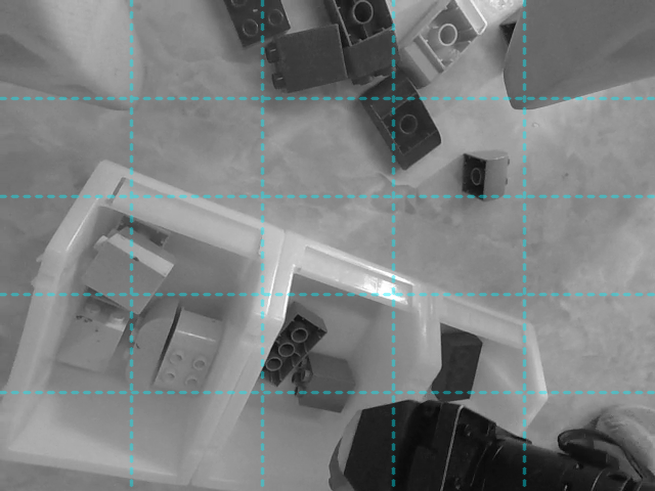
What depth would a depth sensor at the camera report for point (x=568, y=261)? 0.378 meters.
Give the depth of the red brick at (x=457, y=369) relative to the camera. 0.364 meters.
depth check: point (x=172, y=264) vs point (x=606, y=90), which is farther Point (x=606, y=90).
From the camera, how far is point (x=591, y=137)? 0.335 meters.
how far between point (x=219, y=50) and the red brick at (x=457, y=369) 0.322 meters.
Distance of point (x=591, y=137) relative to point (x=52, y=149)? 0.406 meters.
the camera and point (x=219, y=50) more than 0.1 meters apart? Yep.
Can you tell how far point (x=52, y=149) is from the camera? 0.254 meters.
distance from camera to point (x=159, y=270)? 0.239 meters.
